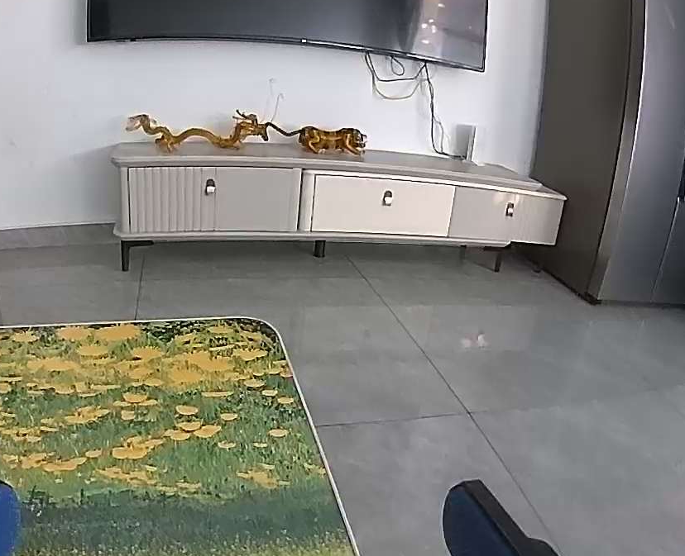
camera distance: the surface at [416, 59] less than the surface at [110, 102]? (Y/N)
N
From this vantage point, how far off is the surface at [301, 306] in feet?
5.1 feet
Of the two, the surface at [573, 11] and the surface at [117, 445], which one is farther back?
the surface at [573, 11]
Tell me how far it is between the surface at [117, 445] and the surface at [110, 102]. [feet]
5.6 feet
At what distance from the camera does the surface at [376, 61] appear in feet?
6.3 feet
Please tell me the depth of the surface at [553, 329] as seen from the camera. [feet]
5.6 feet
